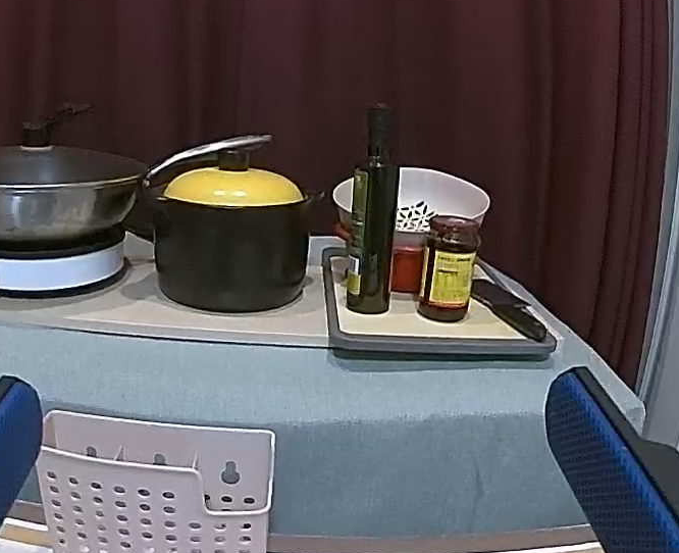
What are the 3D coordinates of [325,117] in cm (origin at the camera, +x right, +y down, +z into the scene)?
(-2.4, -29.2, 113.1)

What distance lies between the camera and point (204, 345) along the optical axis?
0.76 metres

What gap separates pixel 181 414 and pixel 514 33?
2.882 ft

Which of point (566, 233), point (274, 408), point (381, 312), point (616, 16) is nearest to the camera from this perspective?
point (274, 408)

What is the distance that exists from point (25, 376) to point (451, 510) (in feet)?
1.75

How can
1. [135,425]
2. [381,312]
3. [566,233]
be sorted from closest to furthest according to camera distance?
[135,425], [381,312], [566,233]

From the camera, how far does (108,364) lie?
0.71m

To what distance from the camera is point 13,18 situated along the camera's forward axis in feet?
3.40

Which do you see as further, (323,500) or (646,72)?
(646,72)

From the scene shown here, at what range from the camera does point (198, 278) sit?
820 millimetres

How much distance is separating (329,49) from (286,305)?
0.50 meters

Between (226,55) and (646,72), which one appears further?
(226,55)

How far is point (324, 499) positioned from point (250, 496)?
21.3 cm

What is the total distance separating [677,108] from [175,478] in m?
1.11

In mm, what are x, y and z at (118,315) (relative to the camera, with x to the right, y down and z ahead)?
(-288, 55, 785)

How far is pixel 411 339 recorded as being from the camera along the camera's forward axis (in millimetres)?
762

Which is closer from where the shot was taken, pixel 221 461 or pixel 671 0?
pixel 221 461

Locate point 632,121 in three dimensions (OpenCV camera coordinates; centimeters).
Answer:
(51.5, -25.4, 97.9)

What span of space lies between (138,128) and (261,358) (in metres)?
0.61

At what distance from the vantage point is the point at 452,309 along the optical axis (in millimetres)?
812

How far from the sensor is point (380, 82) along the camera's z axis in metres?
1.12

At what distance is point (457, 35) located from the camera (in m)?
1.08

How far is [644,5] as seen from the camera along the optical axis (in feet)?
3.06
